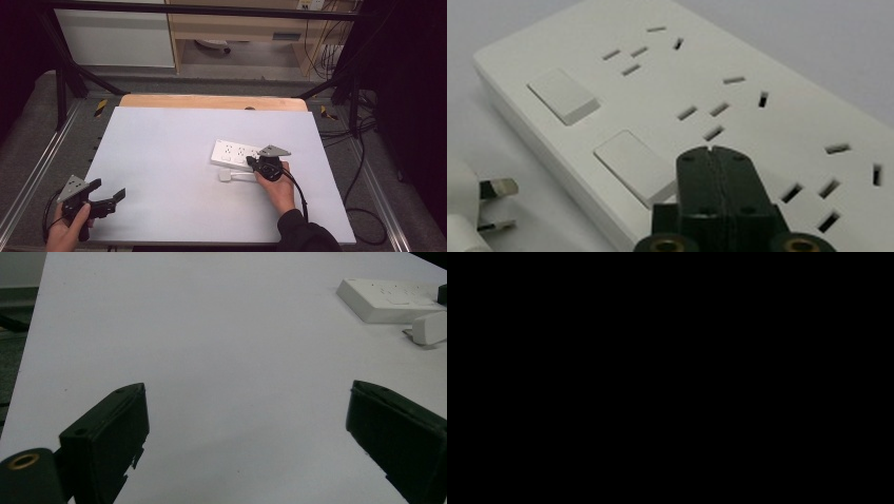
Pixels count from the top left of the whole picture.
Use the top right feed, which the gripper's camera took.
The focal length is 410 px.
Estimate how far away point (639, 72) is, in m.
0.15
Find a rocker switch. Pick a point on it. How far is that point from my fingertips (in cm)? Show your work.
Where the fingertips would meet: pixel (708, 179), depth ≈ 11.2 cm
Rocker switch: pixel (637, 164), depth ≈ 12.3 cm
Ahead = object depth - fingertip depth = 12.3 - 11.2 = 1.1 cm
Right of the fingertips ≈ -2.0 cm
Down from the fingertips ≈ -0.4 cm
Total distance = sqrt(ahead^2 + right^2 + down^2) = sqrt(1.1^2 + (-2.0)^2 + (-0.4)^2) = 2.3 cm
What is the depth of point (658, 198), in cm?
11.0
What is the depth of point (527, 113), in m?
0.14
